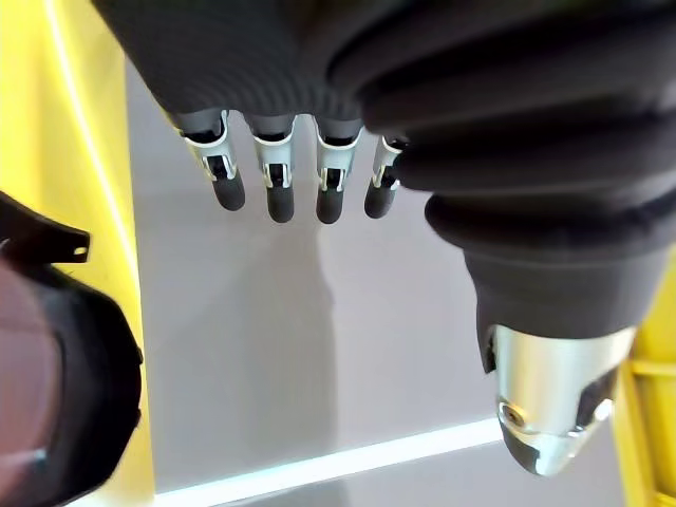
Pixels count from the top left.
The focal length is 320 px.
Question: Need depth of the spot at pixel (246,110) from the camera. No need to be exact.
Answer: The camera is 7 cm from the spot at pixel (246,110).

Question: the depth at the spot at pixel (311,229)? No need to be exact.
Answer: The spot at pixel (311,229) sits about 73 cm away.

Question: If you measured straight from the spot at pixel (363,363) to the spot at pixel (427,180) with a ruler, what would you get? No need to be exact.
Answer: It's about 69 cm.

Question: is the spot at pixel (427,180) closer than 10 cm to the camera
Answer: Yes.

